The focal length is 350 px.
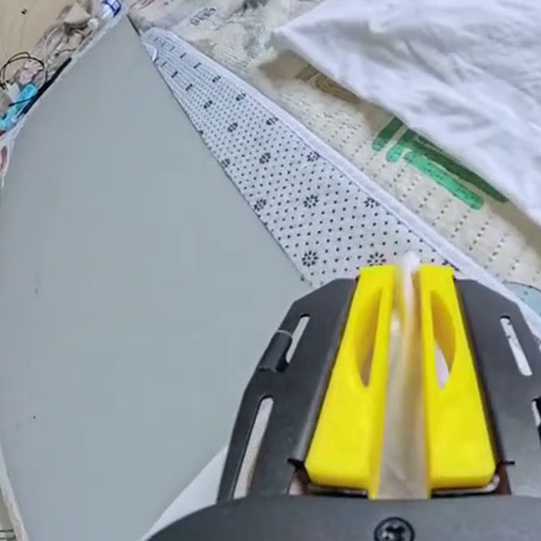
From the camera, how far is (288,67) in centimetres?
36.9

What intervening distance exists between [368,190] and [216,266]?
137mm

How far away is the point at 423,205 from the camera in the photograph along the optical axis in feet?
0.755

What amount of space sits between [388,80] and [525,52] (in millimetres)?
130

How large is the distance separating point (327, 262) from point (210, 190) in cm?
15.1

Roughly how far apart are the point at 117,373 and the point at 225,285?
0.460ft

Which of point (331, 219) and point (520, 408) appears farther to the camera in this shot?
point (331, 219)

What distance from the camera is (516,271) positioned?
180mm

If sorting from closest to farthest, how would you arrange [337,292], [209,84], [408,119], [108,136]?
[337,292]
[408,119]
[209,84]
[108,136]

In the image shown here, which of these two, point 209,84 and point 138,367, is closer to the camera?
point 138,367

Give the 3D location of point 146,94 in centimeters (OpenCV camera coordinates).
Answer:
(-21.6, -26.8, 51.8)

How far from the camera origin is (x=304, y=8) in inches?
16.41

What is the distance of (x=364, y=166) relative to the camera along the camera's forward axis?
26.8 cm

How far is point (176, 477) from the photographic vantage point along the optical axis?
0.245 m

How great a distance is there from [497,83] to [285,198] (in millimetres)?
206

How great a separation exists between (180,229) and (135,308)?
0.084 m

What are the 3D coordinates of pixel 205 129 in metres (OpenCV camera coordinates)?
(-0.081, -0.155, 0.384)

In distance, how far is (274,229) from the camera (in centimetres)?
27.8

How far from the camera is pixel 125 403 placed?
0.296 meters

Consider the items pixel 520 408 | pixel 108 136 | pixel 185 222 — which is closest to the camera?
pixel 520 408

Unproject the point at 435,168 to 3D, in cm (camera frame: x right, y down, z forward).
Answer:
(12.2, -8.0, 23.6)

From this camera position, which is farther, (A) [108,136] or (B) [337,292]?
(A) [108,136]

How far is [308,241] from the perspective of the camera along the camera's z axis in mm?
259
